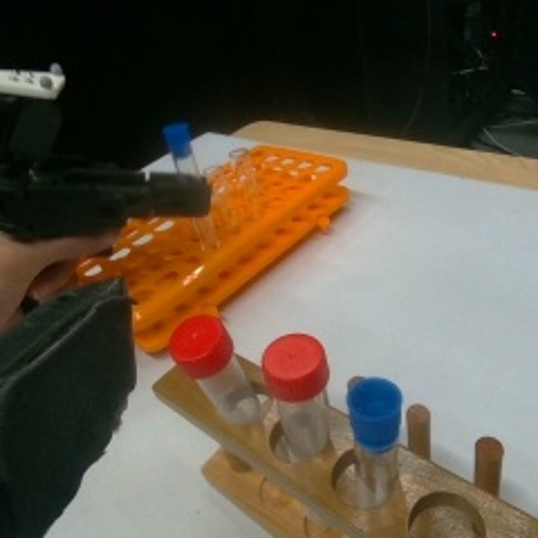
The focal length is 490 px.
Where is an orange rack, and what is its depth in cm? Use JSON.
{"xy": [182, 276], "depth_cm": 35.0}
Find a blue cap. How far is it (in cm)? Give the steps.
Location: (375, 397)
Edge pixels: (374, 377), (374, 451)
Size in the image = 451 - 377 = 74 px
Actual size ≈ 2.1 cm
Distance from the camera = focal length * actual size / size in the image = 490 * 2.1 / 74 = 13.9 cm
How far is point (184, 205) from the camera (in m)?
0.330
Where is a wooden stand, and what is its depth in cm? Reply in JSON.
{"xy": [447, 509], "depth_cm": 15.8}
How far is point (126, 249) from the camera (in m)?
0.399
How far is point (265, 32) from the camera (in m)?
1.584
